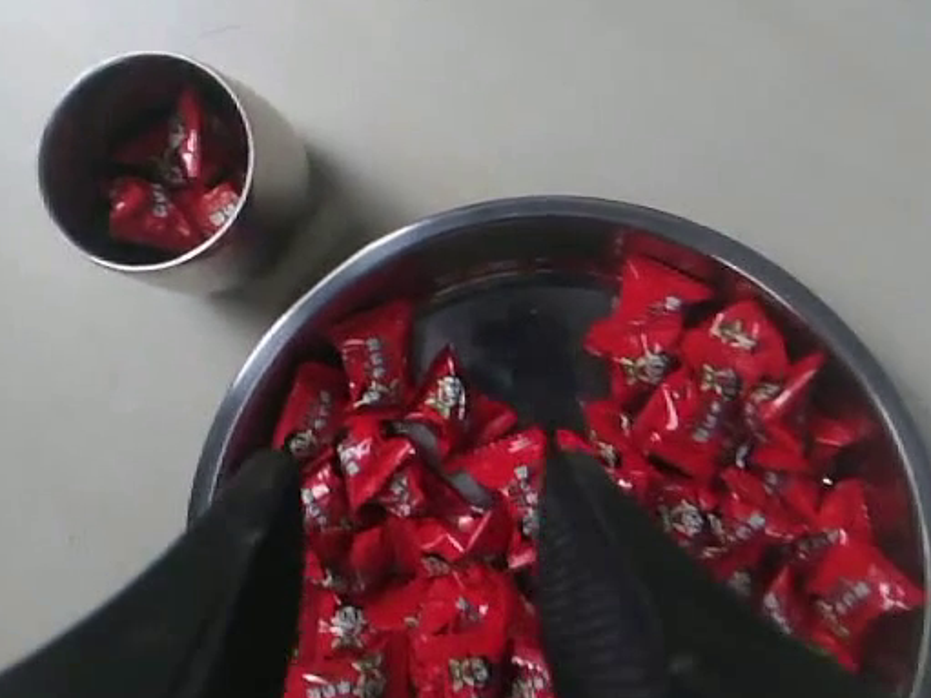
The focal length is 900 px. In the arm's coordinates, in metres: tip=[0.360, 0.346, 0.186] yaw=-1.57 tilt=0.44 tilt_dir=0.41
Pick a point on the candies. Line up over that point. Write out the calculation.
Candies: at (685, 403)
Spot straight below the gripper: (519, 395)
Gap right in the picture ≈ 0.053 m
Gap up in the picture ≈ 0.001 m
Picture right, in the arm's axes = (cos(yaw), sin(yaw)) = (cos(-1.57), sin(-1.57)) = (0.001, -1.000)
Picture up, in the arm's axes = (-sin(yaw), cos(yaw)) = (1.000, 0.001)
Move = gap right × picture right + gap up × picture up = 0.053 × (0.001, -1.000) + 0.001 × (1.000, 0.001) = (0.001, -0.053) m
New position = tip + move = (0.360, 0.346) + (0.001, -0.053) = (0.361, 0.293) m
Distance to move = √(0.001² + (-0.053)²) = 0.053 m
Lined up already (within 0.02 m)? 0.053 ≥ 0.02, so no
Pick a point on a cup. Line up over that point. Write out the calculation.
Cup: at (270, 168)
Spot straight below the gripper: (519, 395)
Gap right in the picture ≈ -0.073 m
Gap up in the picture ≈ 0.071 m
Picture right, in the arm's axes = (cos(yaw), sin(yaw)) = (cos(-1.57), sin(-1.57)) = (0.001, -1.000)
Picture up, in the arm's axes = (-sin(yaw), cos(yaw)) = (1.000, 0.001)
Move = gap right × picture right + gap up × picture up = -0.073 × (0.001, -1.000) + 0.071 × (1.000, 0.001) = (0.071, 0.073) m
New position = tip + move = (0.360, 0.346) + (0.071, 0.073) = (0.431, 0.419) m
Distance to move = √(0.071² + 0.073²) = 0.102 m
Lined up already (within 0.02 m)? 0.102 ≥ 0.02, so no
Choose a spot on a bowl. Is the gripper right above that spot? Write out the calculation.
Bowl: at (576, 214)
Spot straight below the gripper: (519, 395)
Gap right in the picture ≈ 0.019 m
Gap up in the picture ≈ 0.060 m
Picture right, in the arm's axes = (cos(yaw), sin(yaw)) = (cos(-1.57), sin(-1.57)) = (0.001, -1.000)
Picture up, in the arm's axes = (-sin(yaw), cos(yaw)) = (1.000, 0.001)
Move = gap right × picture right + gap up × picture up = 0.019 × (0.001, -1.000) + 0.060 × (1.000, 0.001) = (0.060, -0.019) m
New position = tip + move = (0.360, 0.346) + (0.060, -0.019) = (0.420, 0.327) m
Distance to move = √(0.060² + (-0.019)²) = 0.063 m
Lined up (within 0.02 m)? 0.063 ≥ 0.02, so no
